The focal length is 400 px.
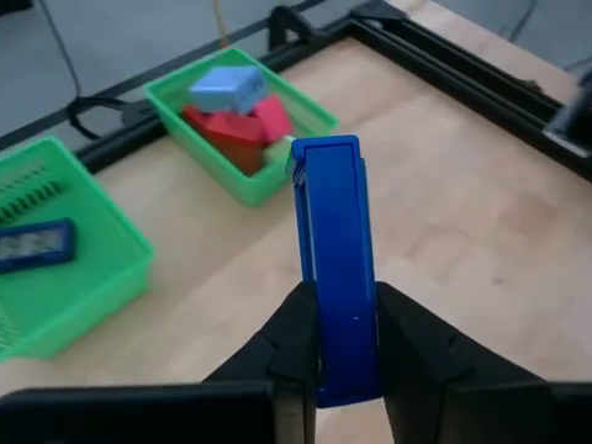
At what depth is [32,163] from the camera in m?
0.321

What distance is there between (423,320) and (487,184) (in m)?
0.375

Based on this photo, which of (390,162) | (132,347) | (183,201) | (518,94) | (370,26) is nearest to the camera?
(132,347)

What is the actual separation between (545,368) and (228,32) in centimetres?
200.6

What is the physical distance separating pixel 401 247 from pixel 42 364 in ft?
0.961

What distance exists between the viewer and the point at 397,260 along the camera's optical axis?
1.143ft

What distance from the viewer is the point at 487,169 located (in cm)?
41.8

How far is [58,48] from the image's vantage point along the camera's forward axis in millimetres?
1778

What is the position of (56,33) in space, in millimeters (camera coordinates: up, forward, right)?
(860, 1840, -1096)

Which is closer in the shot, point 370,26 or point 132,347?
point 132,347

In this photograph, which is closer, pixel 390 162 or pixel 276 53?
pixel 390 162

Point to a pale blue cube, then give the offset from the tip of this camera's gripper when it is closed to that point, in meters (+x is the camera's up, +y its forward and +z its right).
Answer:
(225, 85), offset (0.141, 0.248, -0.075)

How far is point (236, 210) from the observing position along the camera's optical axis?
1.202ft

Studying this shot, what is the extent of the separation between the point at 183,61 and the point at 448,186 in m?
1.685

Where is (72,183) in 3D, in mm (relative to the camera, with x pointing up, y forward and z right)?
(34, 350, -195)

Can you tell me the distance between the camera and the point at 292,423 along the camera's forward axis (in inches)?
1.84

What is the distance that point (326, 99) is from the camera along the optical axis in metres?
0.462

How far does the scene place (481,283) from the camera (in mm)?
342
